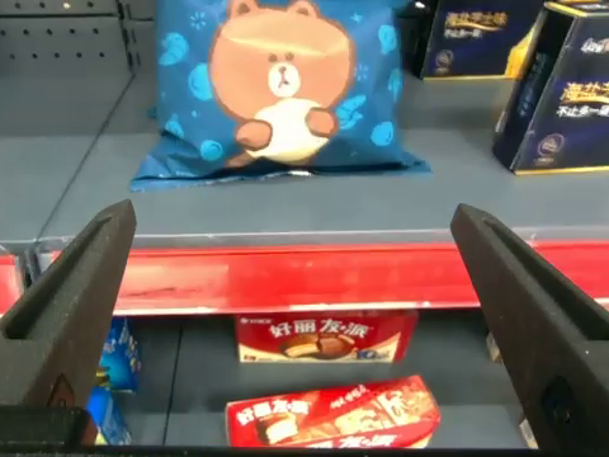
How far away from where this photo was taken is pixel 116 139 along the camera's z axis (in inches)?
13.38

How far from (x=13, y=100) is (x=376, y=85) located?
357 mm

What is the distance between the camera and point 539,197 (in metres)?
0.30

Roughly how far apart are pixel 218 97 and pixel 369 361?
53.5 cm

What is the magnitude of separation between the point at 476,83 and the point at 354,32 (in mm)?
268

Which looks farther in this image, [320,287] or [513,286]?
[320,287]

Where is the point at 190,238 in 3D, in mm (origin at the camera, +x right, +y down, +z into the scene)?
(-70, 6, 251)

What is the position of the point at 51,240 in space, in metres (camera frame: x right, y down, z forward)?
(-0.155, 0.007, 0.241)

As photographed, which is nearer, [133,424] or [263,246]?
[263,246]

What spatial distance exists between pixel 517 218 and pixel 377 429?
31.9cm

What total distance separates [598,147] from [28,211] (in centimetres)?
40.5

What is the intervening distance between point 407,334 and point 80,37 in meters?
0.59

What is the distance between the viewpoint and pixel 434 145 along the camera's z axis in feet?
1.18

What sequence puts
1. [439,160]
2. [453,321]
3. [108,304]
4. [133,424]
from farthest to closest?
[453,321], [133,424], [439,160], [108,304]

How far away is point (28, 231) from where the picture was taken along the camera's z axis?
0.24 meters

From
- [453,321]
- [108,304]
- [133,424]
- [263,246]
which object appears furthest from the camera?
[453,321]

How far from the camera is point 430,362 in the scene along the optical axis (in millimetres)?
688

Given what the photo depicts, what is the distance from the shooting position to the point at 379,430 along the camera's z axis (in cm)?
48.7

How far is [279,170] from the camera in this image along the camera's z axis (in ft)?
1.01

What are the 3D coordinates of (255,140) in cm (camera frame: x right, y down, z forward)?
(-3.3, -6.0, 27.9)

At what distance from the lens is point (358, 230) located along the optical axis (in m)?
0.26

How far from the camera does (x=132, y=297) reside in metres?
0.25
